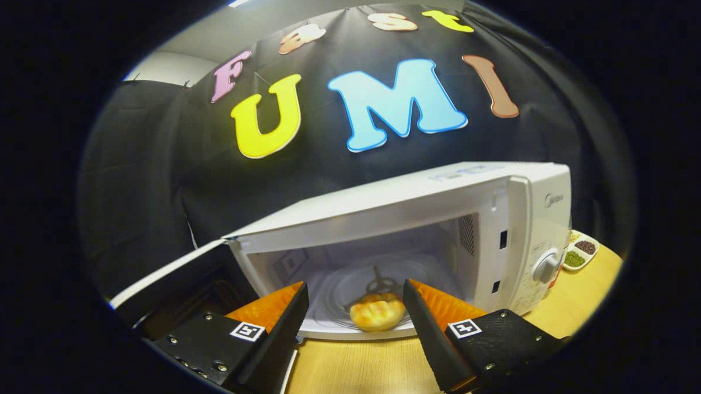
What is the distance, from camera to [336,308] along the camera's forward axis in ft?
0.874

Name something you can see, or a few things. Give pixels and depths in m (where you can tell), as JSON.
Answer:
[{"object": "wooden bench", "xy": [380, 371]}, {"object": "golden bread roll", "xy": [377, 312], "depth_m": 0.190}, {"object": "round knob", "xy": [546, 266]}, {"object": "microwave", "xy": [421, 237], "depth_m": 0.387}, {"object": "glass turntable", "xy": [345, 295]}, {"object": "small white divided dish", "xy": [581, 252]}]

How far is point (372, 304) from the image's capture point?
7.89 inches

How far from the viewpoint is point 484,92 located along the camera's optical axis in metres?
0.379

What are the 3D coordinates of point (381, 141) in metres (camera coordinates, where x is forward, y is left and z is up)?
(0.491, -0.081, 0.173)

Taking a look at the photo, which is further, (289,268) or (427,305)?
(289,268)

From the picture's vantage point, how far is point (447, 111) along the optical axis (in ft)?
1.398

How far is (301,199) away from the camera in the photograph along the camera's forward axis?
22.25 inches

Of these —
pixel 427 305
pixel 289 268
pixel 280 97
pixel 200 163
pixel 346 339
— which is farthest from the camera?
pixel 200 163

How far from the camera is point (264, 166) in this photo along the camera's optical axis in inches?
22.66

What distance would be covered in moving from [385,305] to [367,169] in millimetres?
395

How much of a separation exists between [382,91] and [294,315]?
58.1cm

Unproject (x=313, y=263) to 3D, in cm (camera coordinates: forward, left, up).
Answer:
(40.1, 8.5, -17.1)

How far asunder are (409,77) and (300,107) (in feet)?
1.146

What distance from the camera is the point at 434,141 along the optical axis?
0.453 m

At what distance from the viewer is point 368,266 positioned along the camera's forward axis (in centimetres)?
38.1

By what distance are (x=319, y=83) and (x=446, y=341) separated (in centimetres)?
69.0

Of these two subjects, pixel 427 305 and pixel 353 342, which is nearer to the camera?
pixel 427 305
